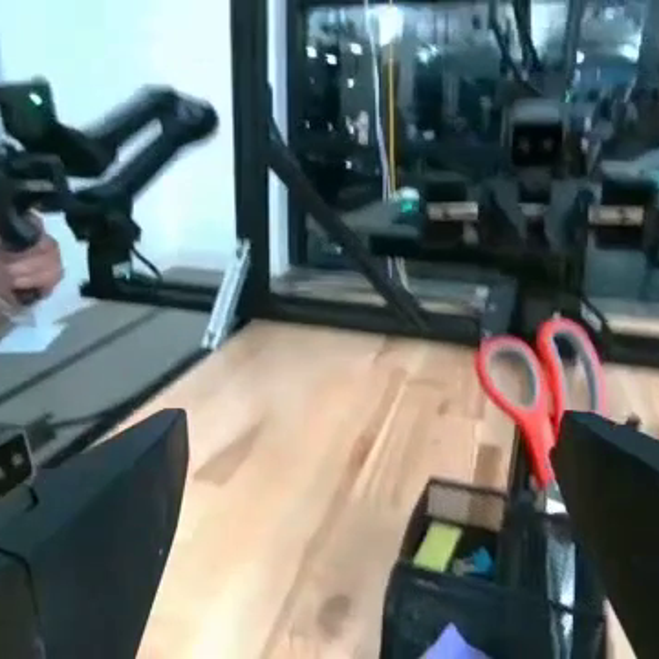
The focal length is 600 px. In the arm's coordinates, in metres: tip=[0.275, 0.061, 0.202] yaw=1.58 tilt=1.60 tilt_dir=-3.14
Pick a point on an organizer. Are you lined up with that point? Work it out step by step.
Organizer: pixel (475, 548)
Going straight down, the gripper lands: below the picture
Offset right in the picture ≈ 0.098 m
Offset up in the picture ≈ 0.226 m
Picture right, in the arm's axes = (cos(yaw), sin(yaw)) = (cos(1.58), sin(1.58)) = (-0.009, 1.000)
Picture up, in the arm's axes = (-sin(yaw), cos(yaw)) = (-1.000, -0.009)
Move = offset right · picture right + offset up · picture up = 0.098 · (-0.009, 1.000) + 0.226 · (-1.000, -0.009) = (-0.227, 0.096) m
Goal = tip + move = (0.275, 0.061) + (-0.227, 0.096) = (0.048, 0.157) m
Length of the move = √((-0.227)² + 0.096²) = 0.246 m
Lined up (within 0.02 m)? 0.246 ≥ 0.02, so no
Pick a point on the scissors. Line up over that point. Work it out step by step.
Scissors: pixel (540, 374)
Going straight down, the gripper lands: below the picture
Offset right in the picture ≈ 0.125 m
Offset up in the picture ≈ 0.232 m
Picture right, in the arm's axes = (cos(yaw), sin(yaw)) = (cos(1.58), sin(1.58)) = (-0.009, 1.000)
Picture up, in the arm's axes = (-sin(yaw), cos(yaw)) = (-1.000, -0.009)
Move = offset right · picture right + offset up · picture up = 0.125 · (-0.009, 1.000) + 0.232 · (-1.000, -0.009) = (-0.233, 0.123) m
Goal = tip + move = (0.275, 0.061) + (-0.233, 0.123) = (0.042, 0.184) m
Length of the move = √((-0.233)² + 0.123²) = 0.263 m
Lined up already (within 0.02 m)? 0.263 ≥ 0.02, so no
